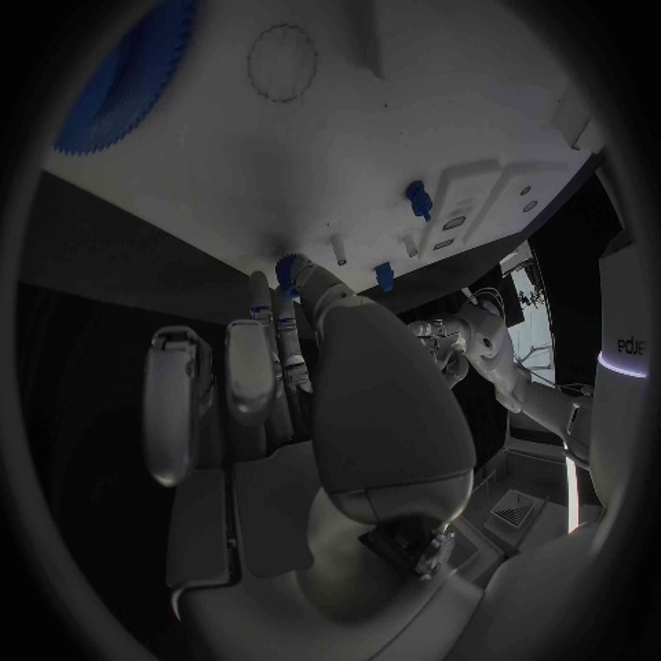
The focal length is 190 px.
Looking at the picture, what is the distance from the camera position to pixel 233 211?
85mm

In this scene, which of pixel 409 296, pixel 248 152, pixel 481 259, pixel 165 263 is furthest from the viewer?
pixel 409 296

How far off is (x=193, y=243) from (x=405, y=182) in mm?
135

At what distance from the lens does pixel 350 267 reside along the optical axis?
19.2 cm

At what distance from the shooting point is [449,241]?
0.556 ft

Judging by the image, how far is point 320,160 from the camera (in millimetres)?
75

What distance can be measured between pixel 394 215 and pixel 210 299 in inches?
6.85

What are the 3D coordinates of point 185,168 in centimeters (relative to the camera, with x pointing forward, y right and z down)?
(5.3, -5.8, -5.4)

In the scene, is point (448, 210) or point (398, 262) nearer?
point (448, 210)

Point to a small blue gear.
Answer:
(288, 269)

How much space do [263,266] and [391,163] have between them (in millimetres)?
109

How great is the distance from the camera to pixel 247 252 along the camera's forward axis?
0.119m

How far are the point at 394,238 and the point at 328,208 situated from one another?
0.083 meters

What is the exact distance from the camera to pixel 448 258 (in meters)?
0.244

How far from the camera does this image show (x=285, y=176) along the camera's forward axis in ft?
0.255

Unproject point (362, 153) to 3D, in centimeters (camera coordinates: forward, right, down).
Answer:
(7.6, 1.8, -7.0)

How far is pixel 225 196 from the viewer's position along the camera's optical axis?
0.244 feet

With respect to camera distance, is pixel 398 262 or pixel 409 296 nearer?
pixel 398 262
